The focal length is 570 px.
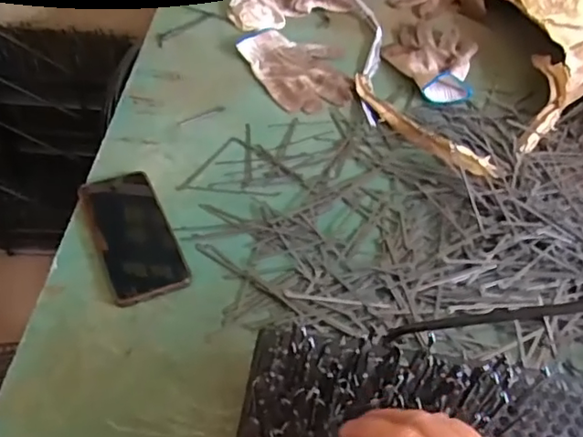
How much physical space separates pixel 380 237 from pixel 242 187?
167 millimetres

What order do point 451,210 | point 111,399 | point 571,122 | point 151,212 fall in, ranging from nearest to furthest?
point 111,399
point 151,212
point 451,210
point 571,122

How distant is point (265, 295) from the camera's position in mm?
557

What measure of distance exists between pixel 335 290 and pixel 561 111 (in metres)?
0.43

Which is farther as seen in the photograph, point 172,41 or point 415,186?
point 172,41

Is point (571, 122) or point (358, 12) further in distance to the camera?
point (358, 12)

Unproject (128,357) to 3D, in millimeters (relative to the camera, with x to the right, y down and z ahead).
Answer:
(-145, 124, 508)

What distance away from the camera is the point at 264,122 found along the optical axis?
0.74 m

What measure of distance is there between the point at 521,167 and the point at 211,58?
447mm

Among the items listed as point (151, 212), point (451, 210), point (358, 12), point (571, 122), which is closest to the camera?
point (151, 212)

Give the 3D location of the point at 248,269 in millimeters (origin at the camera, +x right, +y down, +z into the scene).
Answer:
(-44, 51, 578)

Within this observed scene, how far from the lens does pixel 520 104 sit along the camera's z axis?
2.705 feet

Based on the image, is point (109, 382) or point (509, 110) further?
point (509, 110)

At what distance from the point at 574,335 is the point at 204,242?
1.241 ft

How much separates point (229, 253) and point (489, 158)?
33.3 centimetres

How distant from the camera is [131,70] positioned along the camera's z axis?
0.79m

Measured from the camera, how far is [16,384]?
1.577 feet

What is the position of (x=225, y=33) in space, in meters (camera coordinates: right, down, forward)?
(-0.100, -0.279, 0.863)

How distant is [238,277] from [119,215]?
0.454 feet

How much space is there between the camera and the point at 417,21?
91.3 centimetres

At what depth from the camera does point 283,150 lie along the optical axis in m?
0.71

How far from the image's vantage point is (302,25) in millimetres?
897

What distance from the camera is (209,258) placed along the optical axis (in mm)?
588
